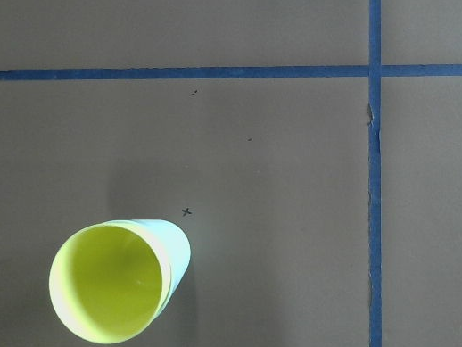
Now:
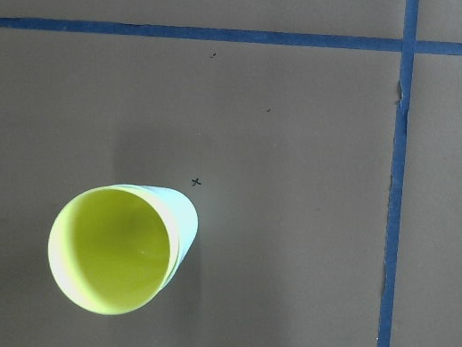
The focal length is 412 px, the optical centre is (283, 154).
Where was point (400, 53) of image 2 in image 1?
[367, 78]
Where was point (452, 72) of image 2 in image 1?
[417, 92]
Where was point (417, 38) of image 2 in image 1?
[382, 63]
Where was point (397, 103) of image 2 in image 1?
[369, 124]
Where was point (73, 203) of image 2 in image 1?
[70, 242]
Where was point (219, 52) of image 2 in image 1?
[200, 88]
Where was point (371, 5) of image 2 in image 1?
[337, 36]
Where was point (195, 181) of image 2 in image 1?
[186, 211]
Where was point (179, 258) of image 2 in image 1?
[172, 285]
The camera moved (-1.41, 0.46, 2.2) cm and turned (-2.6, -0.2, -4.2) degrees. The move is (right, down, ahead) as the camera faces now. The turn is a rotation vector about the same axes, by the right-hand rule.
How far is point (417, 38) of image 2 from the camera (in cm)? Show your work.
Match in image 1: (382, 63)
Lens distortion: small
Corrected for the turn = (382, 63) rotated by (2.6, 0.2, 4.2) degrees = (392, 51)
Disparity in x = 392 − 417 = -25 px
Pixels from centre = 392 − 283 = 109 px
Depth = (focal length × move right − pixels from centre × move ahead) ÷ disparity = (412 × (-1.41) − 109 × 2.2) ÷ (-25) = (-580.92 − 239.8) ÷ (-25) = -820.72 ÷ (-25) = 32.8 cm
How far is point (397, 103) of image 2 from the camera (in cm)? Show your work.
Match in image 1: (369, 124)
Lens distortion: small
Corrected for the turn = (369, 124) rotated by (2.6, 0.2, 4.2) degrees = (374, 112)
Disparity in x = 374 − 397 = -23 px
Pixels from centre = 374 − 283 = 91 px
Depth = (focal length × move right − pixels from centre × move ahead) ÷ disparity = (412 × (-1.41) − 91 × 2.2) ÷ (-23) = (-580.92 − 200.2) ÷ (-23) = -781.12 ÷ (-23) = 34.0 cm
